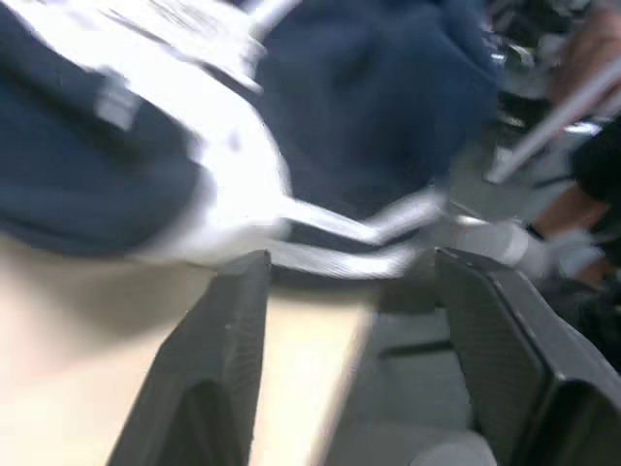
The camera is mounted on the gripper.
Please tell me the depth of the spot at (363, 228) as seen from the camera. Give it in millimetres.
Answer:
Maybe 172 millimetres.
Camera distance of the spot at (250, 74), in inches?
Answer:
Maybe 7.9 inches.
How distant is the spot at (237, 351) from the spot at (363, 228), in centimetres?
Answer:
They're about 11.5 centimetres apart.
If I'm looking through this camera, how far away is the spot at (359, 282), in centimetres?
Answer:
Looks like 16.9 centimetres.
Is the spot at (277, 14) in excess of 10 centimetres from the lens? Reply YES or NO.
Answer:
YES
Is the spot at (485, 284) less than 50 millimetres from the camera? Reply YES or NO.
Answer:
NO
